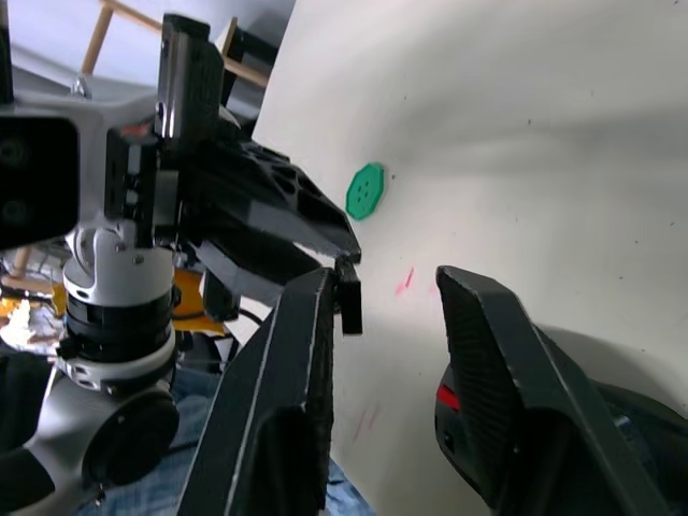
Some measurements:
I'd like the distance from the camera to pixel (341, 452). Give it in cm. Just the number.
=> 26.9
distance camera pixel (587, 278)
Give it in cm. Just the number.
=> 16.9
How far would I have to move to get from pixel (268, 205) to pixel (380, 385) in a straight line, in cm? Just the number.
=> 17.3
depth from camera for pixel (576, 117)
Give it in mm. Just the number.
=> 192
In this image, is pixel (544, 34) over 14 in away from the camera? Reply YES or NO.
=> NO
